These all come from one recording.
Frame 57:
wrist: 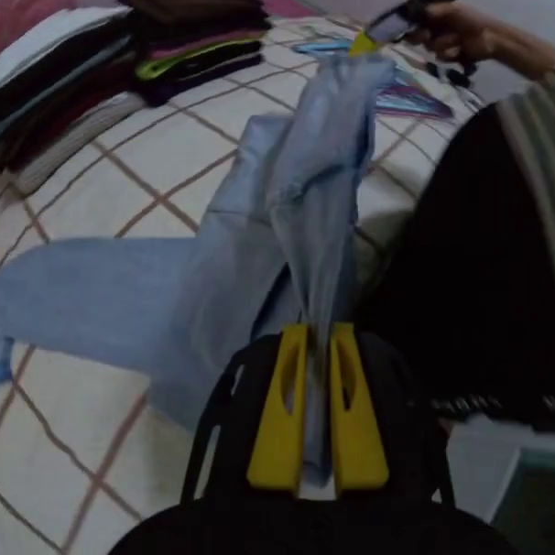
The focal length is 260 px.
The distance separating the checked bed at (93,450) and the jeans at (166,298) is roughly 0.251 m.
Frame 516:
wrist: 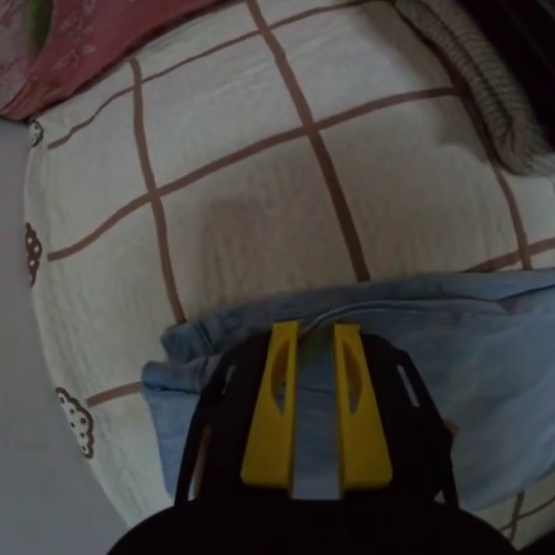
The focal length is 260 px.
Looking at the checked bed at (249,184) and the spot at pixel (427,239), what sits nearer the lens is the spot at pixel (427,239).
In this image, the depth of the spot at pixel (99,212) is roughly 0.311 m.
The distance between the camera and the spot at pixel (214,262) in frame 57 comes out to 0.393 m.
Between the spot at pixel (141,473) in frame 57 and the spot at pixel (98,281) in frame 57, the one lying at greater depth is the spot at pixel (98,281) in frame 57.
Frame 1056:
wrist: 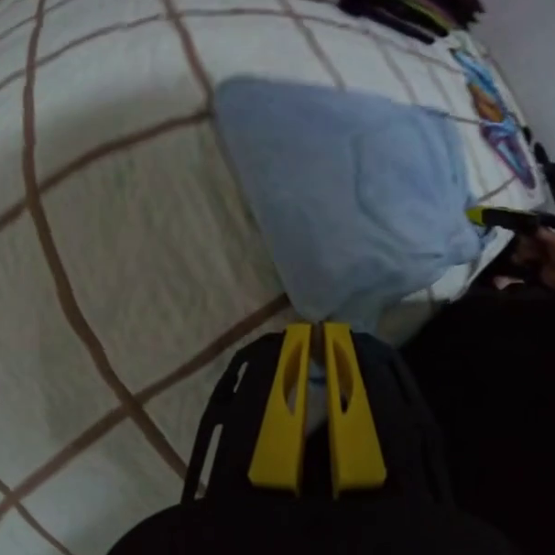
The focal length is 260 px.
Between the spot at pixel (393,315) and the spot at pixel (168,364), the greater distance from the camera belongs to the spot at pixel (393,315).
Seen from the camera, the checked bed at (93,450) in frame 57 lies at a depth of 0.261 m.
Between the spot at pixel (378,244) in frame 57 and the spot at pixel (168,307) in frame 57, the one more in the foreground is the spot at pixel (168,307) in frame 57.
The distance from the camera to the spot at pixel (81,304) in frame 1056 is 0.185 m.
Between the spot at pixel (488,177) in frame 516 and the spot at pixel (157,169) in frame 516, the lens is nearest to the spot at pixel (488,177) in frame 516.
